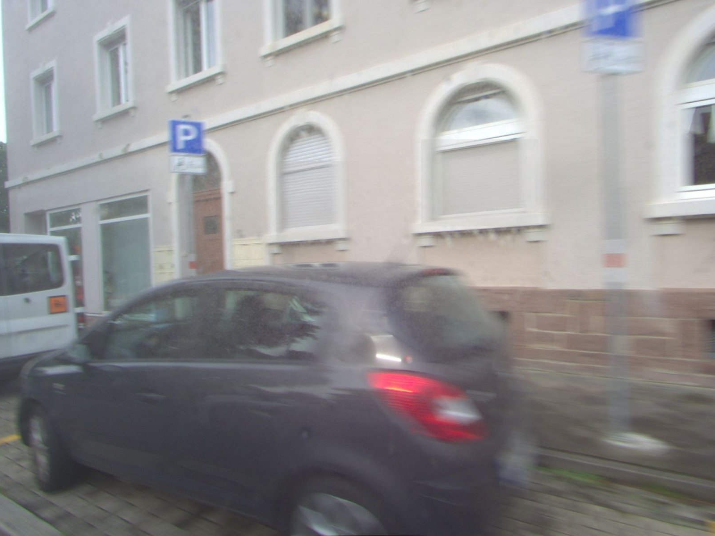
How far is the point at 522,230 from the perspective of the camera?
5.18 meters

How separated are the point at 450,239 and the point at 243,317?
376 cm

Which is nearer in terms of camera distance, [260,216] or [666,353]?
[666,353]

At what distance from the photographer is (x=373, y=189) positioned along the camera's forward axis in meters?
6.33

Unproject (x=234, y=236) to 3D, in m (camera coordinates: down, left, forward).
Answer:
(-0.54, 2.21, 8.01)

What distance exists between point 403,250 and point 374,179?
109 cm

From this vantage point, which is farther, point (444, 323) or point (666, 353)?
point (666, 353)

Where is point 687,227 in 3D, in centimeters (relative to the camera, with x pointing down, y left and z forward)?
(-40, -333, 435)

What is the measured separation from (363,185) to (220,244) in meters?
3.53

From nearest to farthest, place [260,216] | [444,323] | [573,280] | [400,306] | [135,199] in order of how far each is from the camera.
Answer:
1. [400,306]
2. [444,323]
3. [573,280]
4. [260,216]
5. [135,199]

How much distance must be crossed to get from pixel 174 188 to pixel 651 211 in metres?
8.10

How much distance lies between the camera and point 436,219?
5.95 meters

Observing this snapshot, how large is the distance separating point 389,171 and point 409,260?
1.23 meters

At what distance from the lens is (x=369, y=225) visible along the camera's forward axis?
6.40 metres

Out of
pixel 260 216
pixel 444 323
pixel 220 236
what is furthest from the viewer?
pixel 220 236

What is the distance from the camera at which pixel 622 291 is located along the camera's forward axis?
3.11 m

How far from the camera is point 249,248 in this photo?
783 centimetres

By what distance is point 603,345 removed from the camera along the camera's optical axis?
4700mm

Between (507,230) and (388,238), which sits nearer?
(507,230)

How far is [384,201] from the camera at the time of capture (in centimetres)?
624

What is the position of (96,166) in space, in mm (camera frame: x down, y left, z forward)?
(-2321, 6194, 10660)

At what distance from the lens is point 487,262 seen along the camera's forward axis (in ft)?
18.0

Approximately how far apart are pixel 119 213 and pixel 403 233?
8163 millimetres
